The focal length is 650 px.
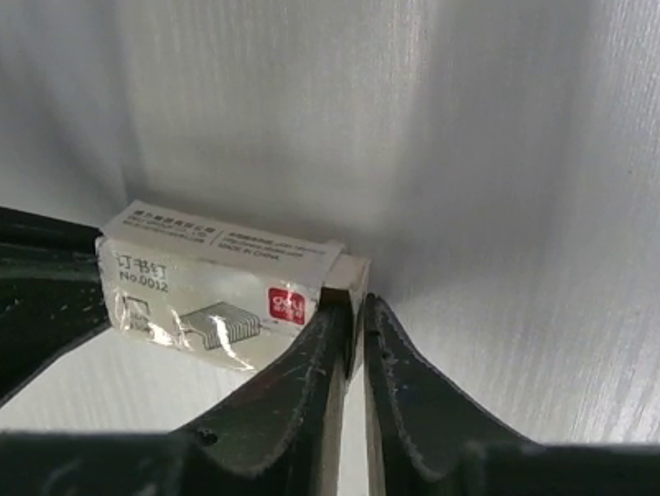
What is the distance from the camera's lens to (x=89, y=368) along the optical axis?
209mm

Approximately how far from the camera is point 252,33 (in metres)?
0.13

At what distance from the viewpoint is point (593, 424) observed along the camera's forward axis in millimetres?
150

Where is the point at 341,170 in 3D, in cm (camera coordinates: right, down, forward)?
(0.3, -1.7, 13.7)

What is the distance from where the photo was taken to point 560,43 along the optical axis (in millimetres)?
108

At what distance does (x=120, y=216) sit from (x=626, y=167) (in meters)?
0.11

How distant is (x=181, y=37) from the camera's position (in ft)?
0.44

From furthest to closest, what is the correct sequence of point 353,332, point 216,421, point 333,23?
point 353,332 → point 333,23 → point 216,421

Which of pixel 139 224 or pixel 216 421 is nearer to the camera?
pixel 216 421

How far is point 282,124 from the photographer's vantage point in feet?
0.45

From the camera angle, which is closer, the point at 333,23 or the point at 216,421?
the point at 216,421

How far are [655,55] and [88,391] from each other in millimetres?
193

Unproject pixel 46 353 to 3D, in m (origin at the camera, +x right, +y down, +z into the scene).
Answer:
(-0.066, 0.024, 0.155)

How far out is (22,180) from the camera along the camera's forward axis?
17.4 cm

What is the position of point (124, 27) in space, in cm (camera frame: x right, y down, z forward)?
(-4.4, -4.7, 13.8)

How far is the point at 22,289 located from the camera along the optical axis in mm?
138

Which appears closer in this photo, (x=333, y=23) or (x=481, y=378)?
(x=333, y=23)

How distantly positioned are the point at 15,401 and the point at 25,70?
0.437ft

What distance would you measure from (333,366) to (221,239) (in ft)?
0.15

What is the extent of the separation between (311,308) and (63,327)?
0.06 m

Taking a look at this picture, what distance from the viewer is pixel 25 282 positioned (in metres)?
0.14

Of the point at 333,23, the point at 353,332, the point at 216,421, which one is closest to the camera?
the point at 216,421

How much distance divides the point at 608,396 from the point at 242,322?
85mm
